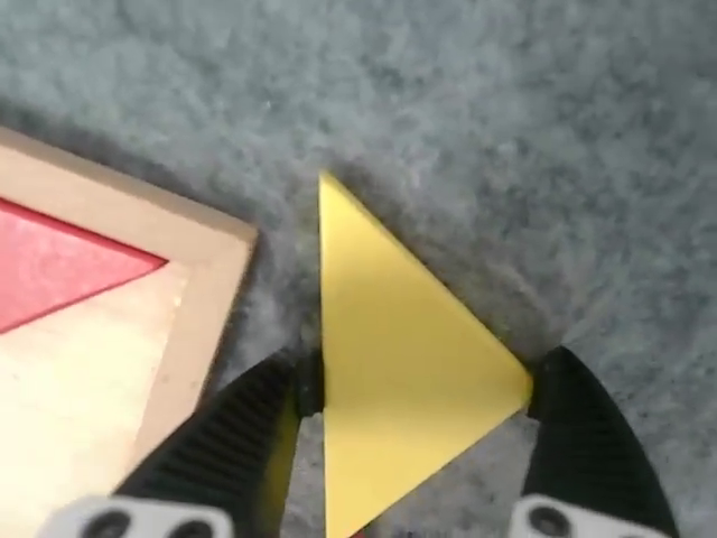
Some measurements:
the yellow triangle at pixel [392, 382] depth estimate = 11.0 cm
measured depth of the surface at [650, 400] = 12.0 cm
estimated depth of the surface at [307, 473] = 12.6 cm
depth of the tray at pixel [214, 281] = 9.7 cm
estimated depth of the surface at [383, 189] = 10.0 cm
